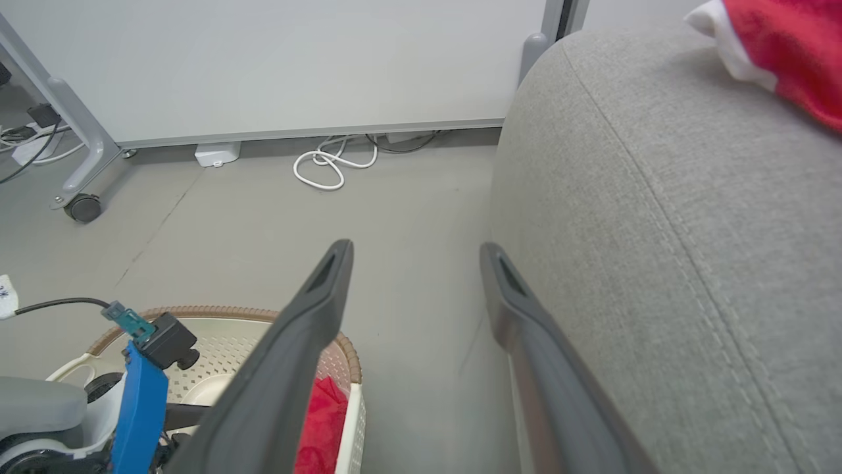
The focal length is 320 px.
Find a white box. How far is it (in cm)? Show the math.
Location: (218, 153)
Edge pixels: (195, 156), (239, 153)
Apparent size = sqrt((239 - 195)^2 + (156 - 153)^2) = 44 px
True size: about 9.8 cm
Depth = focal length * true size / apparent size = 320 * 9.8 / 44 = 71.3 cm
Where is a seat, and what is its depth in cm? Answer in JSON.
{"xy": [658, 198], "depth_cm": 14.9}
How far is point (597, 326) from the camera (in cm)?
15.4
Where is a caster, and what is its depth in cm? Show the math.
Location: (82, 207)
Edge pixels: (73, 218), (98, 196)
Apparent size = sqrt((98 - 73)^2 + (218 - 196)^2) = 33 px
True size: about 6.5 cm
Depth = focal length * true size / apparent size = 320 * 6.5 / 33 = 63.0 cm
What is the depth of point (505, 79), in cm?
60.7
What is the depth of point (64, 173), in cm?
80.2
